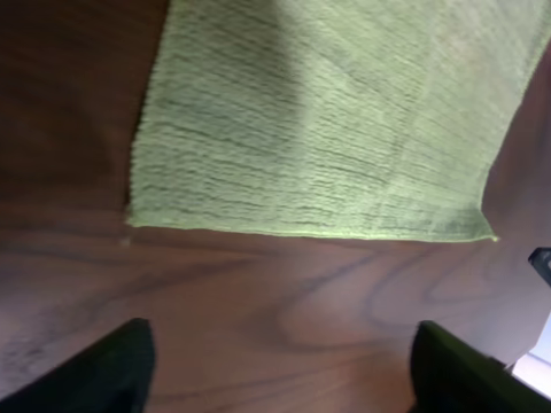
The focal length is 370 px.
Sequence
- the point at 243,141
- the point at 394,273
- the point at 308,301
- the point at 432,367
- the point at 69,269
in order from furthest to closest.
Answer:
1. the point at 394,273
2. the point at 308,301
3. the point at 243,141
4. the point at 69,269
5. the point at 432,367

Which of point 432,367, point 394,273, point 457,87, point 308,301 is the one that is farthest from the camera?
point 394,273

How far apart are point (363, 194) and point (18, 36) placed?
17.7cm

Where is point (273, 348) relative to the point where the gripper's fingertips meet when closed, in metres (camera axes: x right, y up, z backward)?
(-0.001, -0.050, -0.124)

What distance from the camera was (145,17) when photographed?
117 millimetres

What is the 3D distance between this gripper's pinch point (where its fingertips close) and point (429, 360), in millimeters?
37

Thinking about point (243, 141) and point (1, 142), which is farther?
point (243, 141)

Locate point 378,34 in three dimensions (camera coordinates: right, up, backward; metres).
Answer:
(0.052, 0.087, -0.188)

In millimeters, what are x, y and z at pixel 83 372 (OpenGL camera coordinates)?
(-34, -29, -65)

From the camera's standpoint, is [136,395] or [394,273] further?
[394,273]

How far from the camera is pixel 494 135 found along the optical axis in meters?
0.322

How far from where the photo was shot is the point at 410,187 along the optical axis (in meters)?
0.256

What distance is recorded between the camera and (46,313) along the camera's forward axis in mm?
127

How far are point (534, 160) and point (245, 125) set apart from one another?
42.0cm

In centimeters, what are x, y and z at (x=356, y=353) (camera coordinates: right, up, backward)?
(6.4, -11.6, -29.1)

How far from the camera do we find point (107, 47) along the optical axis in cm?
11.3

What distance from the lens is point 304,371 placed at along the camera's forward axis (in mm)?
250

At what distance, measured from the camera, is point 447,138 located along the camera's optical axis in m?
0.269

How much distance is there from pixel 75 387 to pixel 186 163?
0.093 meters

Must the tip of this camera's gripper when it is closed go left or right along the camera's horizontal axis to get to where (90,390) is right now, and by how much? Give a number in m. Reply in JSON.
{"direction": "left", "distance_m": 0.033}

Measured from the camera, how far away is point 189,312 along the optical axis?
16.9 cm

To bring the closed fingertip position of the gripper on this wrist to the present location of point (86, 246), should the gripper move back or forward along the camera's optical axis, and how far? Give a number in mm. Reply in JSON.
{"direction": "forward", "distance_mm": 33}

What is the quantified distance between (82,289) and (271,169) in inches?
3.54

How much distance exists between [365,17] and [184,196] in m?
0.122

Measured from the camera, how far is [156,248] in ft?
0.482

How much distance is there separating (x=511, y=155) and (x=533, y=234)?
231mm

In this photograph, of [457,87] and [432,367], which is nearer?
[432,367]
